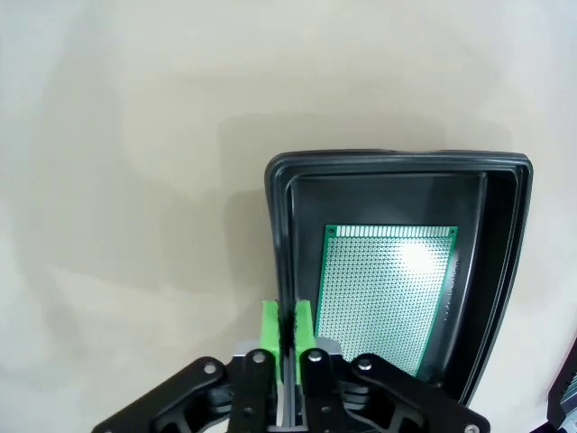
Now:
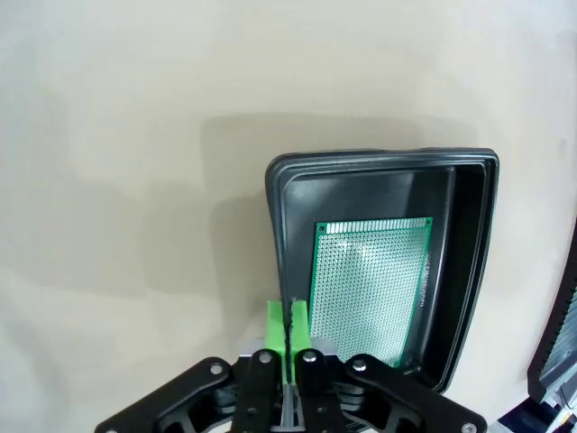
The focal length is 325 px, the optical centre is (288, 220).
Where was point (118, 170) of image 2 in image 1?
[111, 131]
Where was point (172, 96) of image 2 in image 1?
[167, 58]
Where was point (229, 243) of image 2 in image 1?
[217, 212]
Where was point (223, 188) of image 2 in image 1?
[213, 153]
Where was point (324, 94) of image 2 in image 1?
[325, 59]
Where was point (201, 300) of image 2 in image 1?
[187, 272]
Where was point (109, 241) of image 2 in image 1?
[99, 201]
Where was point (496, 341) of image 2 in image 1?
[518, 356]
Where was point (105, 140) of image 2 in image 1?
[100, 101]
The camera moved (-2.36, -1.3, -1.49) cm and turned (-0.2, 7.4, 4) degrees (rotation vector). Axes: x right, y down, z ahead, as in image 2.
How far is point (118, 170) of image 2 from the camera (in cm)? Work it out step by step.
In image 1: (111, 131)
Lens distortion: too large to triangulate
Depth by eye ≈ 13.7 cm
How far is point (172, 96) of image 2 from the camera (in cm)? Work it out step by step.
In image 1: (167, 58)
Lens distortion: too large to triangulate
Depth by eye ≈ 13.4 cm
